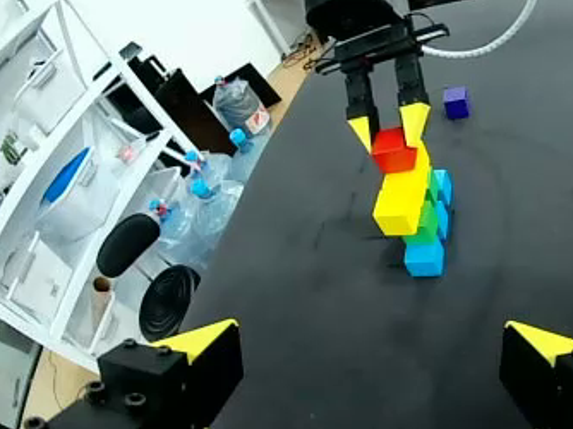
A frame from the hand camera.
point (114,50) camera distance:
137 cm
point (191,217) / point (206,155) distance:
35 cm
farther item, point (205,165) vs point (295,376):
point (205,165)
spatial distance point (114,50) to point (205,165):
69 cm
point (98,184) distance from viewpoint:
136 cm
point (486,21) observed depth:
55 cm
